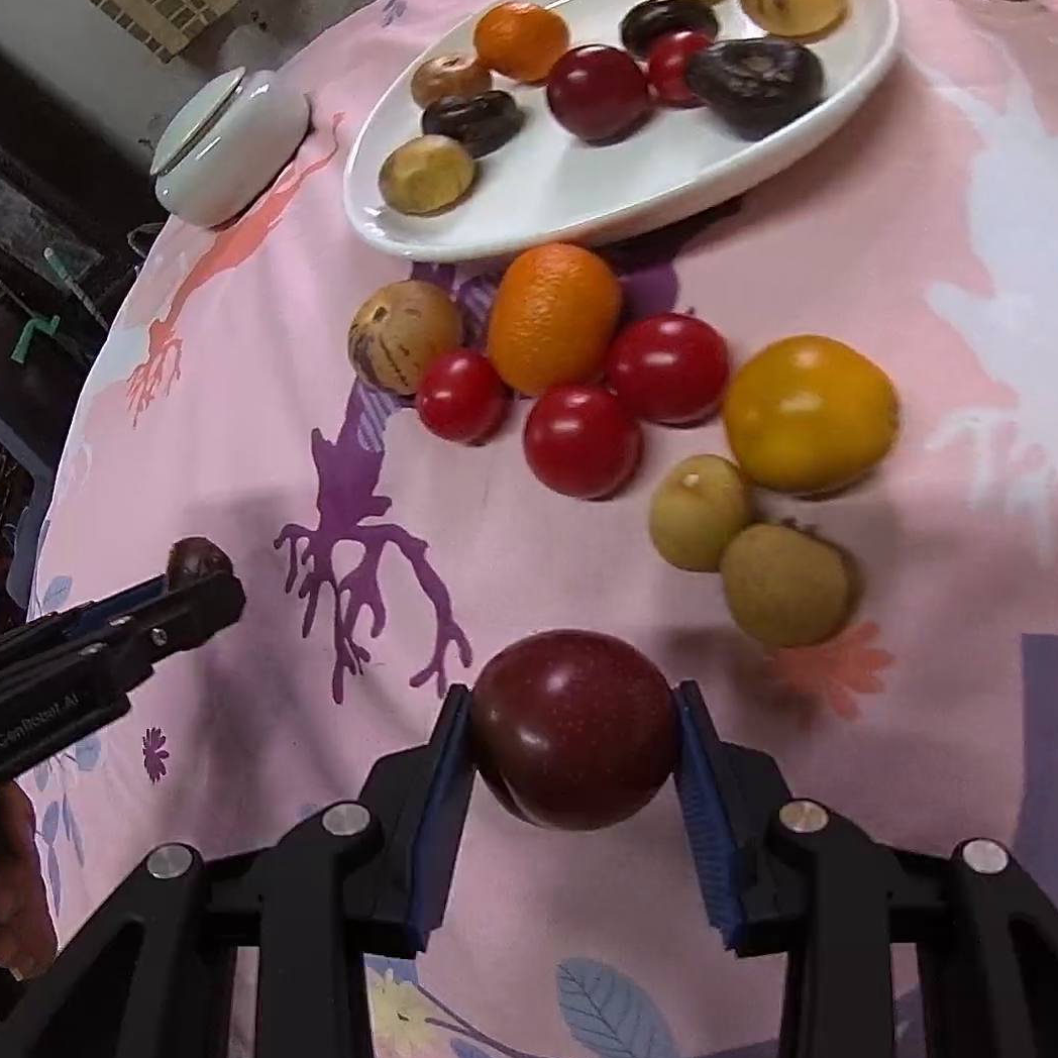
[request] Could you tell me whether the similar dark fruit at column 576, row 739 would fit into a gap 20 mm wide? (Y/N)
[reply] N.
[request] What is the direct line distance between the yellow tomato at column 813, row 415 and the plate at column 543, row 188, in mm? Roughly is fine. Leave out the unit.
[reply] 158
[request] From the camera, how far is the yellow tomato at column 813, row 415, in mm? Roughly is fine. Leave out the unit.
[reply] 123
